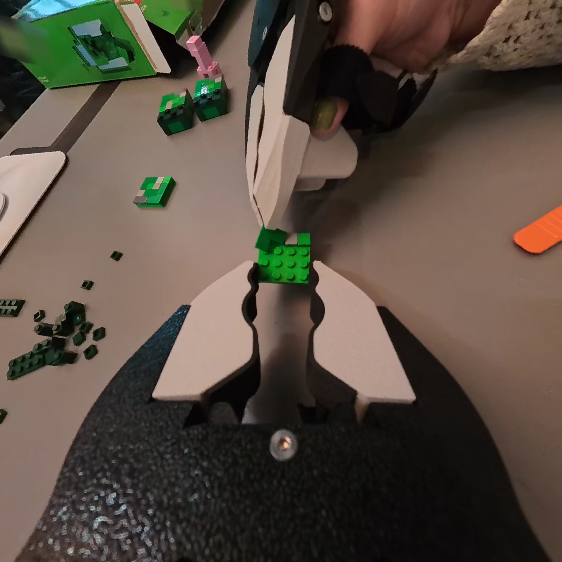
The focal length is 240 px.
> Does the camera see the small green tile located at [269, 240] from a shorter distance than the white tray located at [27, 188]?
Yes
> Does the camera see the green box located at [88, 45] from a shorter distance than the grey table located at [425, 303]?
No
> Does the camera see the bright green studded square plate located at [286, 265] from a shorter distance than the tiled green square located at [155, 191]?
Yes
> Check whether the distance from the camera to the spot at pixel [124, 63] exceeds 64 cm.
No
